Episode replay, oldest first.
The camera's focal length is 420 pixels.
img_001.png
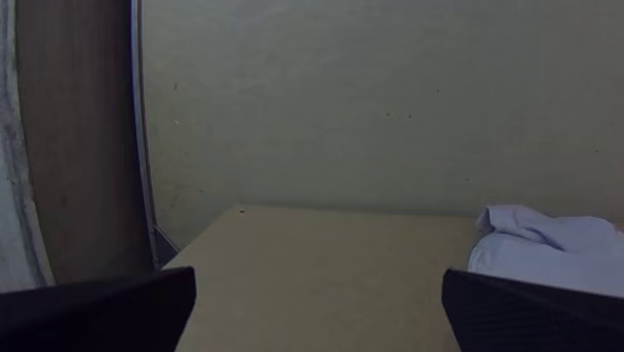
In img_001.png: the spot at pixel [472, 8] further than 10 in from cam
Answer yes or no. yes
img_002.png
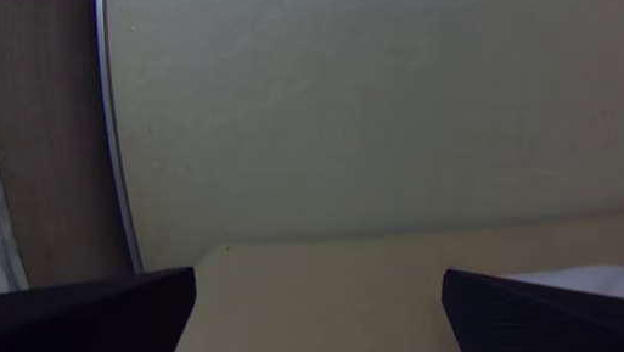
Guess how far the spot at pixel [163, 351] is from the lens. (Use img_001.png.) It's roughly 3.2 in from the lens.
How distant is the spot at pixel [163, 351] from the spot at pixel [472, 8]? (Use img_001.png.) Roughly 21.0 in in a straight line.
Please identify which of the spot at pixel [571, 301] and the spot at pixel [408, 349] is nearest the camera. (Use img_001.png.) The spot at pixel [571, 301] is nearer.
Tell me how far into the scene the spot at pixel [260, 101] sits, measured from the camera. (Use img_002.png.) 22.2 in.
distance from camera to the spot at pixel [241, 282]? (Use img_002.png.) Estimated at 16.7 in.
